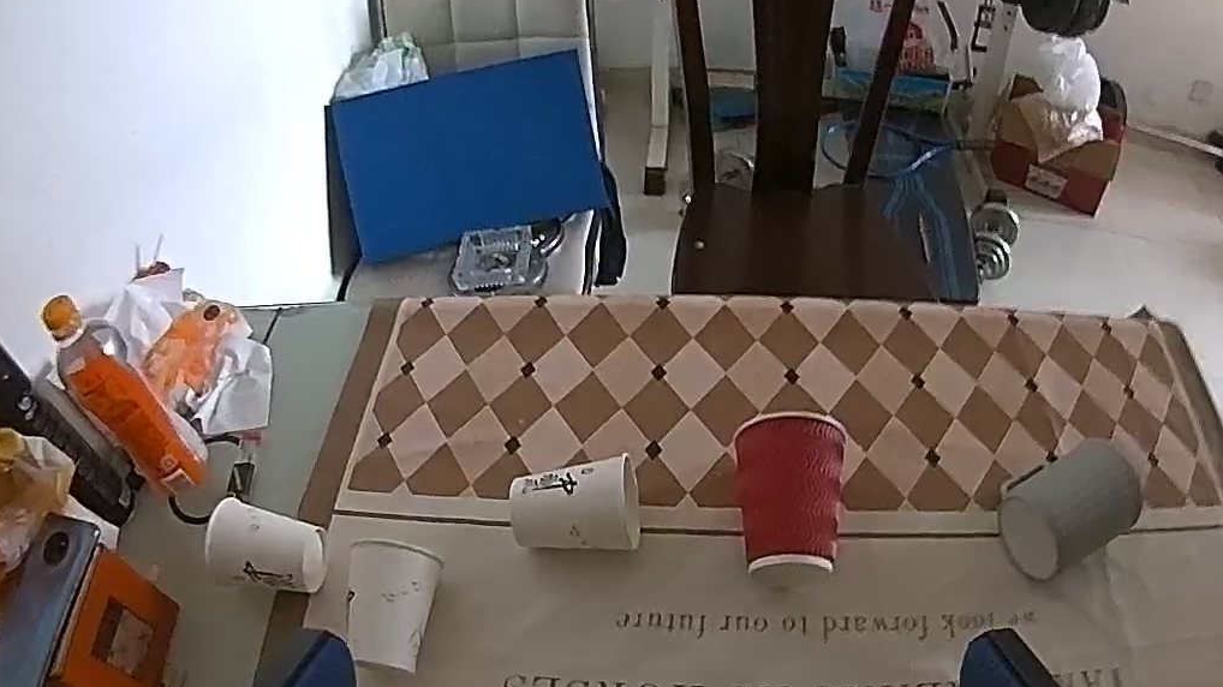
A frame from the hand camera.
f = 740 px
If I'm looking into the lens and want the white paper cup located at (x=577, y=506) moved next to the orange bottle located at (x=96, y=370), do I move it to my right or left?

right

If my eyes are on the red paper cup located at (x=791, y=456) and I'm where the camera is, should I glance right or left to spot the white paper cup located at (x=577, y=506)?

left

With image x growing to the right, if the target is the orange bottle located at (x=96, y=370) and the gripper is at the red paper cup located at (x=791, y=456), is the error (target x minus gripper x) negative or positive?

negative

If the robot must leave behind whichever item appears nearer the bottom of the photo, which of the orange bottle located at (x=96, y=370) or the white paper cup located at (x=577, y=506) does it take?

the orange bottle

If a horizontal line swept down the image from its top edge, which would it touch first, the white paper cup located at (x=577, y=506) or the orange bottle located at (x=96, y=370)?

the orange bottle

